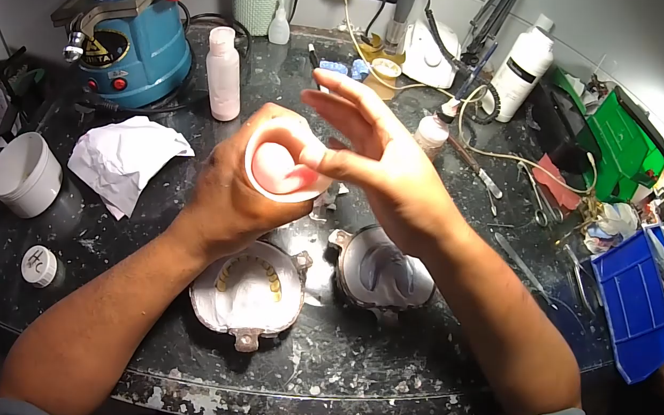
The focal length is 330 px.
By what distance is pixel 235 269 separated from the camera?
287 mm

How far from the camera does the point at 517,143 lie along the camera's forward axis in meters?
0.52

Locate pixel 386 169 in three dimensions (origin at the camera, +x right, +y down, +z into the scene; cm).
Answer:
(3.7, -2.6, 21.8)

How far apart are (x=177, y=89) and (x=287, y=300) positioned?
0.33 metres

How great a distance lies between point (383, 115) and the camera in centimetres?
24.7

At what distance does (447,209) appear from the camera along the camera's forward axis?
227mm

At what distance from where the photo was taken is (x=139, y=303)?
0.687 feet

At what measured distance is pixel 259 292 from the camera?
271 millimetres

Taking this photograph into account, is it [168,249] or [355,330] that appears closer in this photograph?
[168,249]

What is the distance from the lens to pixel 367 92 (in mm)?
252

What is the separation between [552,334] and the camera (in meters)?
0.22

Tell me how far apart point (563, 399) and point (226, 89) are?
18.96 inches

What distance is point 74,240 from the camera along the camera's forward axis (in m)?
0.28

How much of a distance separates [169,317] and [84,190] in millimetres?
193

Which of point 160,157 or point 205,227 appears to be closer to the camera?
point 205,227

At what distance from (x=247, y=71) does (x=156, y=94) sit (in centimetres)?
14.3

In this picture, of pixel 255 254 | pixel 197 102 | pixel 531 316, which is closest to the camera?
pixel 531 316

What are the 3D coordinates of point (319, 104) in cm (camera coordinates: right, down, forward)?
(-1.0, -9.1, 28.1)

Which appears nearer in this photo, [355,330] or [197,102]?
[355,330]

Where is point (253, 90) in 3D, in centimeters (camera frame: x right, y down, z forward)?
(-10.8, -16.8, 43.9)

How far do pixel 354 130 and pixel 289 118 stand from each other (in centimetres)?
6.6

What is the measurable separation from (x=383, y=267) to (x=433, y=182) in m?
0.12

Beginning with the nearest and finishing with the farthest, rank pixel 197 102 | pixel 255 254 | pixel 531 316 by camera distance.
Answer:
pixel 531 316, pixel 255 254, pixel 197 102
